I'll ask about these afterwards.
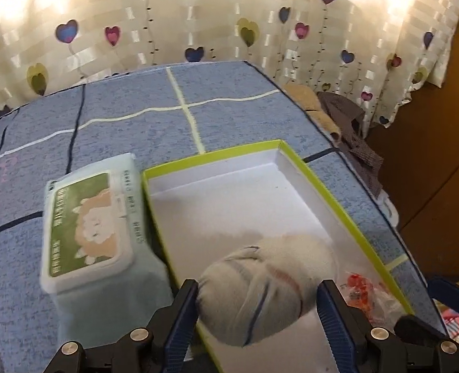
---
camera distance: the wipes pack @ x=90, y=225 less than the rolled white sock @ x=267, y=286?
No
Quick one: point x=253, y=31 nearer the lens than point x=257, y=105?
No
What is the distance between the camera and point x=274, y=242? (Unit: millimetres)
Looking through the camera, point x=274, y=242 is about 115 millimetres away.
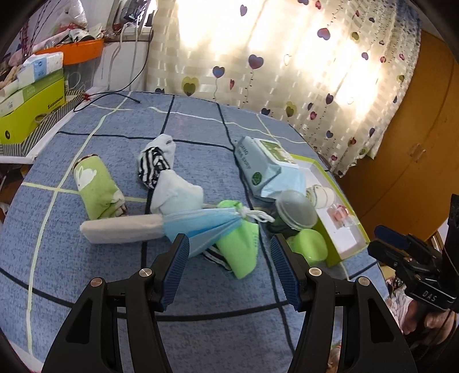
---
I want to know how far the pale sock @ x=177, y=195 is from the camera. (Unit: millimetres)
The pale sock @ x=177, y=195 is at a depth of 208 millimetres.
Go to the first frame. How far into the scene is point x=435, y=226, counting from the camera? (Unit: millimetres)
The z-distance from the camera to point x=435, y=226 is 698 millimetres.
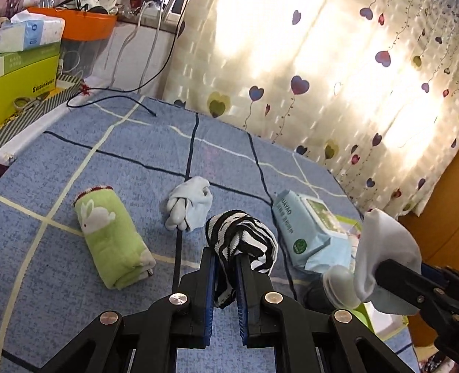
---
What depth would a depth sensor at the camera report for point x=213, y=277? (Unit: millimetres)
Point x=213, y=277 sits 92 millimetres from the camera.
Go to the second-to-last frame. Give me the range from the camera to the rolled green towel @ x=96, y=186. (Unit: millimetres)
The range from the camera to the rolled green towel @ x=96, y=186 is 182 millimetres.
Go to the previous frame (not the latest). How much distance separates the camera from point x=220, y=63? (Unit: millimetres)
The picture puts point x=220, y=63 at a depth of 508 millimetres.
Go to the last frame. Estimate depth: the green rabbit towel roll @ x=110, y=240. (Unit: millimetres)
The green rabbit towel roll @ x=110, y=240 lies at roughly 192 millimetres from the camera.
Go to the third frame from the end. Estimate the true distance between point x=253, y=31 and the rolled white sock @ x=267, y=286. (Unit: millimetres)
A string stretched from point x=253, y=31 to the rolled white sock @ x=267, y=286 would measure 591 millimetres.
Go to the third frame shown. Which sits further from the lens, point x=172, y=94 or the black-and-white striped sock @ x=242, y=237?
From the camera's viewpoint, the farther of the black-and-white striped sock @ x=242, y=237 and point x=172, y=94 is point x=172, y=94.
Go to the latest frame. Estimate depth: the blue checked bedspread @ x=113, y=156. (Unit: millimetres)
The depth of the blue checked bedspread @ x=113, y=156 is 325 millimetres.
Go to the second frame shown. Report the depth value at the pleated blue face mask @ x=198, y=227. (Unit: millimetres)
The camera is separated from the pleated blue face mask @ x=198, y=227 by 180 millimetres.
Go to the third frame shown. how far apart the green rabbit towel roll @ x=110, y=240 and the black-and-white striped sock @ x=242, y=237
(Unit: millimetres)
distance from the green rabbit towel roll @ x=110, y=240 to the black-and-white striped sock @ x=242, y=237 is roughly 149 millimetres
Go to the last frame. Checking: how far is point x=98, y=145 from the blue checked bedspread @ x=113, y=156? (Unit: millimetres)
Point x=98, y=145 and the blue checked bedspread @ x=113, y=156 are 41 millimetres apart.
